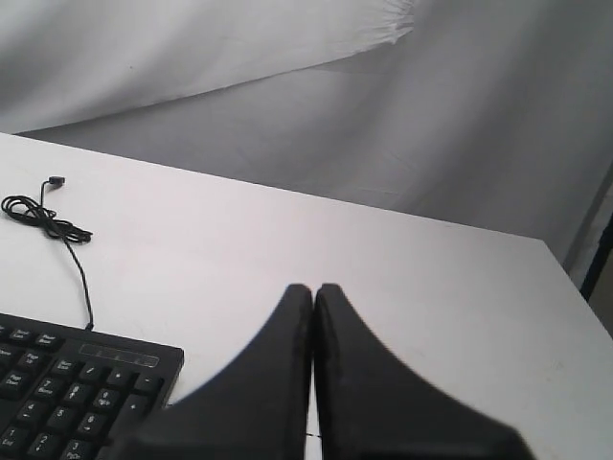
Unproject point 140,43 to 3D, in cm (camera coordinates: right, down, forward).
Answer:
(-32.3, -32.6, 92.7)

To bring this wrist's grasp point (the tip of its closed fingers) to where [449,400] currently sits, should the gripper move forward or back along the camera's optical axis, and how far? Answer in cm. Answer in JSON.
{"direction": "back", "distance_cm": 5.3}

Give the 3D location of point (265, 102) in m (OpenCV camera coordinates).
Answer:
(-0.082, -0.221, 0.961)

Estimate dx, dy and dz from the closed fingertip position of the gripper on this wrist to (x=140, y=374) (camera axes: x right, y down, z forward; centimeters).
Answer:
(-11.7, 8.0, 21.0)

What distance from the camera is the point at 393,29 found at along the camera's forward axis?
872 mm

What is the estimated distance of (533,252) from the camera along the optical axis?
674 mm

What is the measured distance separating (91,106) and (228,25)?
1.110 ft

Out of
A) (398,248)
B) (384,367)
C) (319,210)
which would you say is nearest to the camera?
(384,367)

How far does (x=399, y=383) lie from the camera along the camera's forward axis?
0.233ft

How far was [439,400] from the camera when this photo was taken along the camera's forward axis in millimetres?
66

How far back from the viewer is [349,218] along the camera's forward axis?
2.206ft

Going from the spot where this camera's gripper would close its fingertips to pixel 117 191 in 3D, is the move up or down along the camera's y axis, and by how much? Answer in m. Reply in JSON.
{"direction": "up", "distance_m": 0.059}

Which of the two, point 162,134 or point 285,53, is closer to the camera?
point 285,53

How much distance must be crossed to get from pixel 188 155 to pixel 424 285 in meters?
0.651

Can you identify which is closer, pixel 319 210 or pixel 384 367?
pixel 384 367

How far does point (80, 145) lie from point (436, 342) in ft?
2.872

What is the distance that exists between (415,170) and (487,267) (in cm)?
40.6

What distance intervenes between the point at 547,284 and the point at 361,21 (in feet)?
1.821

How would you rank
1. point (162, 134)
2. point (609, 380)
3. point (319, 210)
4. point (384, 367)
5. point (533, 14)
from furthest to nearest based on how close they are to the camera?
point (162, 134)
point (533, 14)
point (319, 210)
point (609, 380)
point (384, 367)

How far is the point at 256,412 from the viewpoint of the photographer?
6.0cm

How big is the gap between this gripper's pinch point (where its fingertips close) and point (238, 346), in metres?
0.305

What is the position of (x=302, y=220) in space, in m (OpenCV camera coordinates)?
(-0.005, 0.014, 0.638)

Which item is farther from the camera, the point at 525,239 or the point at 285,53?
the point at 285,53

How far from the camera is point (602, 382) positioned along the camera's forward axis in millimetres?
450

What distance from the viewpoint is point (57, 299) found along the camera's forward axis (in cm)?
42.0

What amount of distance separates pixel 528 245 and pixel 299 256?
0.359 meters

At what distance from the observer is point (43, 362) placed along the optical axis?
1.066 ft
